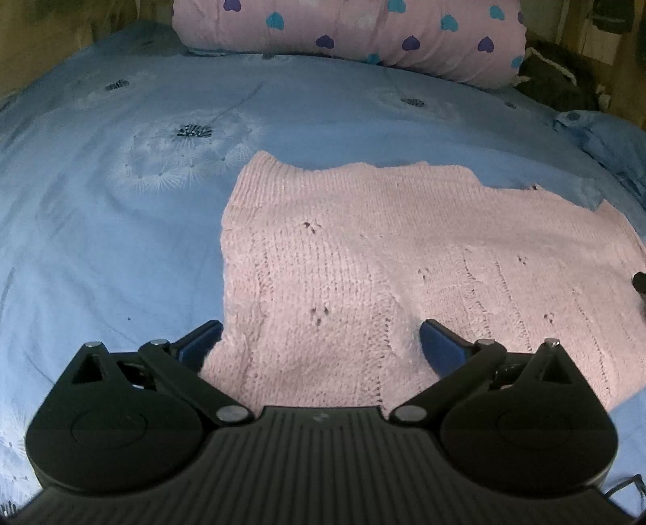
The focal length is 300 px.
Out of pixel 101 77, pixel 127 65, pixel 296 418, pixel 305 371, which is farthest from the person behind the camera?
pixel 127 65

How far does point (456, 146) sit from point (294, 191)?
0.248m

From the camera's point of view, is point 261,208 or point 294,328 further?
point 261,208

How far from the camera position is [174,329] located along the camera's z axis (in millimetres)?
147

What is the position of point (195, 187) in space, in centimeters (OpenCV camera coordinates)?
(-10.6, -5.5, 22.9)

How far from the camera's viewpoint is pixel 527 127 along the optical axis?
488mm

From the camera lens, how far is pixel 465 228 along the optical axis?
20.1cm

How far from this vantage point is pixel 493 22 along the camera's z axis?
17.57 inches

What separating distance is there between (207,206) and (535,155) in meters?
0.478

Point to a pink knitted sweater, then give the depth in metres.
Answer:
[363, 263], 0.142 metres

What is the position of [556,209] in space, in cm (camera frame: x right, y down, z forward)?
(25.0, -4.9, 25.2)

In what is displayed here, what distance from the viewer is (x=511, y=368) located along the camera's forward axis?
0.264ft

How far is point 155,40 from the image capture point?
78.0cm

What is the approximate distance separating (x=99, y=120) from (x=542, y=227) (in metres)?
0.581

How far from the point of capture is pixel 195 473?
0.134ft

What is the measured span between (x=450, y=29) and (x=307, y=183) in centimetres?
60.7

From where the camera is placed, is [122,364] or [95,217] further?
[95,217]

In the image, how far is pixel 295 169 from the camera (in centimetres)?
19.9

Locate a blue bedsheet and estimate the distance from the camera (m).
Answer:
(101,222), 0.195 m
